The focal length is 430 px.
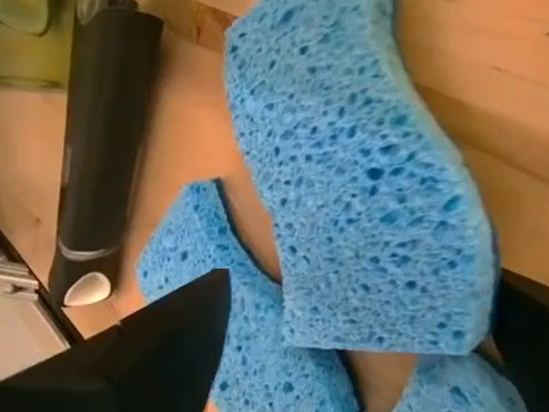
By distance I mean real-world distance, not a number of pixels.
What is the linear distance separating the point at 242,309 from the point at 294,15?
0.328 feet

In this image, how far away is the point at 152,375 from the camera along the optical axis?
6.9 cm

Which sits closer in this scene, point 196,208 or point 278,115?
point 278,115

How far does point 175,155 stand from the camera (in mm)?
196

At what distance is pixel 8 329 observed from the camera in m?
0.417

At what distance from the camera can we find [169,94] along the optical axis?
7.58 inches

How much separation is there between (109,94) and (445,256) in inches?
6.01

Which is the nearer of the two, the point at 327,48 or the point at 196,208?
the point at 327,48

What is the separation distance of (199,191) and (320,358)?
0.078 meters

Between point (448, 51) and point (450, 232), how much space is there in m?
0.049

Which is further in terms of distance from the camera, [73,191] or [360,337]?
[73,191]

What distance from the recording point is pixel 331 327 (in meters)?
0.120

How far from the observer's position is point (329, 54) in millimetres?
113

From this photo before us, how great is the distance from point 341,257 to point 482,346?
0.045m

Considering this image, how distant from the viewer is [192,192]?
17.1cm

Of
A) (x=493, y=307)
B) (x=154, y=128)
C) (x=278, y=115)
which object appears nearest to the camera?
(x=493, y=307)

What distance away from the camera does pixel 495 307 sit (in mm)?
94

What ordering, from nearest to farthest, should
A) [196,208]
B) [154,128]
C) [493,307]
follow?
[493,307] → [196,208] → [154,128]

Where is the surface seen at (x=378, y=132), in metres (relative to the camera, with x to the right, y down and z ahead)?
(0.026, -0.018, 0.103)

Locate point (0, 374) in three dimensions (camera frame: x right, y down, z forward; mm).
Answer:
(-280, 174, 465)

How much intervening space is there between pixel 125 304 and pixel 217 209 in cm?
11.8

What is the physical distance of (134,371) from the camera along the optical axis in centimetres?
6.4

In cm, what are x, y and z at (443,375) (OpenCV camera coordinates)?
(4.4, 4.4, 10.6)
